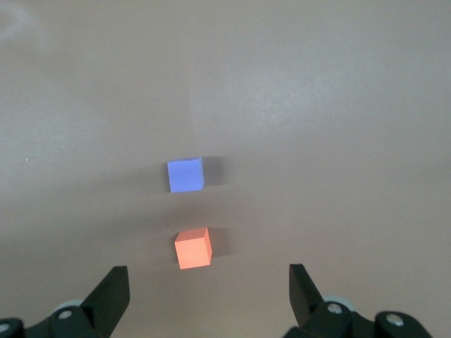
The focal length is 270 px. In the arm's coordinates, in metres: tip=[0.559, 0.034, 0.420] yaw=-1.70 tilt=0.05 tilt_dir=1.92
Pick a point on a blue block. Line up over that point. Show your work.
Blue block: at (185, 170)
Where the gripper would land: (229, 170)
Offset right in the image ≈ -0.081 m
Offset up in the image ≈ 0.009 m
Image right, in the arm's axes = (cos(yaw), sin(yaw)) = (cos(-1.70), sin(-1.70)) = (-0.129, -0.992)
Image up, in the arm's axes = (-sin(yaw), cos(yaw)) = (0.992, -0.129)
Move = offset right × image right + offset up × image up = -0.081 × (-0.129, -0.992) + 0.009 × (0.992, -0.129) = (0.019, 0.079) m
Target = tip + move = (0.559, 0.034) + (0.019, 0.079) = (0.578, 0.113) m
Distance to move = √(0.019² + 0.079²) = 0.081 m
Lined up already (within 0.02 m)? 0.081 ≥ 0.02, so no
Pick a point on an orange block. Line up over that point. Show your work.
Orange block: at (193, 246)
Where the gripper would land: (229, 170)
Offset right in the image ≈ -0.072 m
Offset up in the image ≈ -0.145 m
Image right, in the arm's axes = (cos(yaw), sin(yaw)) = (cos(-1.70), sin(-1.70)) = (-0.129, -0.992)
Image up, in the arm's axes = (-sin(yaw), cos(yaw)) = (0.992, -0.129)
Move = offset right × image right + offset up × image up = -0.072 × (-0.129, -0.992) + (-0.145) × (0.992, -0.129) = (-0.135, 0.090) m
Target = tip + move = (0.559, 0.034) + (-0.135, 0.090) = (0.424, 0.124) m
Distance to move = √((-0.135)² + 0.090²) = 0.162 m
Lined up already (within 0.02 m)? 0.162 ≥ 0.02, so no
